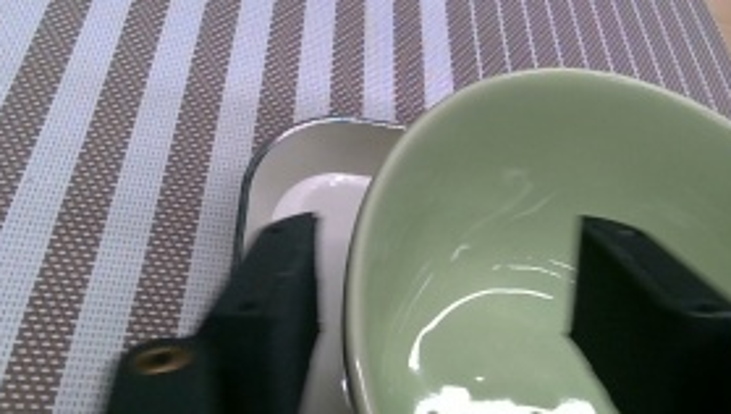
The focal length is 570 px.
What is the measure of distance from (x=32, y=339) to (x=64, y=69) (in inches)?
3.26

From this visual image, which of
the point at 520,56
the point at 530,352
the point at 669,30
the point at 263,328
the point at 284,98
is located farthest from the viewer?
the point at 669,30

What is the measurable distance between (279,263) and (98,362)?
0.242 feet

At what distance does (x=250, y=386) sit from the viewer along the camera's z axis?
0.233ft

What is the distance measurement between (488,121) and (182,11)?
5.28 inches

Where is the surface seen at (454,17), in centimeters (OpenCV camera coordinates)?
(3.7, -7.7, 23.2)

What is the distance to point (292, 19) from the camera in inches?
8.17

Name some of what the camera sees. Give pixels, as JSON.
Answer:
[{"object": "green bowl", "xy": [520, 244]}]

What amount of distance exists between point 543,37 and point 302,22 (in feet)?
0.337

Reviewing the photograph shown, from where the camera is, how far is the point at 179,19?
19.5 cm

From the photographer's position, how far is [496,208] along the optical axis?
0.131m

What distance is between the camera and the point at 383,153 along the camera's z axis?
173 mm

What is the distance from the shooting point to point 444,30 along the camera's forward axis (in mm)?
226

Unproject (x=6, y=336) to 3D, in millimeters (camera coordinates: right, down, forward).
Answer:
(-81, 29, 131)

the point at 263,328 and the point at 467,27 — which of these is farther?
the point at 467,27

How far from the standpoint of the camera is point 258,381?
71 mm

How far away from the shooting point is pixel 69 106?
167mm

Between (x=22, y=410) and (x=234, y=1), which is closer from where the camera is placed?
(x=22, y=410)
